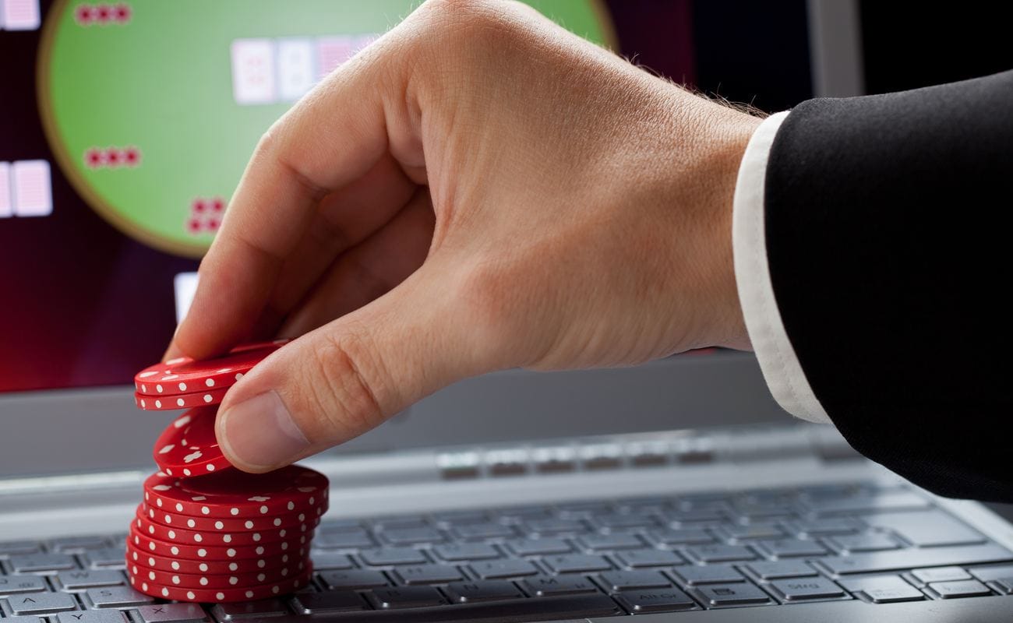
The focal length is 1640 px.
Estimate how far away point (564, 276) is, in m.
0.34
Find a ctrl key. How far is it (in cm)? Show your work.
Pixel: (655, 601)
Edges: (615, 598), (695, 602)
Size in pixels = √((695 - 615)² + (602 - 598)²) = 80 px
Physical size ≈ 1.8 cm
Depth = focal length × physical size / size in pixels = 1640 × 1.8 / 80 = 36.9 cm
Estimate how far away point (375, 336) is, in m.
0.35
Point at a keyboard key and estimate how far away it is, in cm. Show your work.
Pixel: (870, 504)
Edges: (807, 507), (928, 501)
Size in pixels = √((928 - 807)² + (507 - 501)²) = 121 px
Physical size ≈ 3.2 cm
Depth = focal length × physical size / size in pixels = 1640 × 3.2 / 121 = 43.4 cm
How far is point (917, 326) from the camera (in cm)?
33.0
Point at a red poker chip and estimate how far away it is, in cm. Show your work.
Pixel: (241, 494)
Edges: (144, 495), (326, 491)
Size in pixels = √((326 - 144)² + (495 - 491)²) = 182 px
Physical size ≈ 4.0 cm
Depth = focal length × physical size / size in pixels = 1640 × 4.0 / 182 = 36.0 cm
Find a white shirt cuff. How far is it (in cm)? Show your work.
Pixel: (762, 288)
Edges: (750, 139), (789, 413)
Size in pixels = √((789 - 750)² + (413 - 139)²) = 277 px
Physical size ≈ 5.8 cm
Depth = focal length × physical size / size in pixels = 1640 × 5.8 / 277 = 34.3 cm
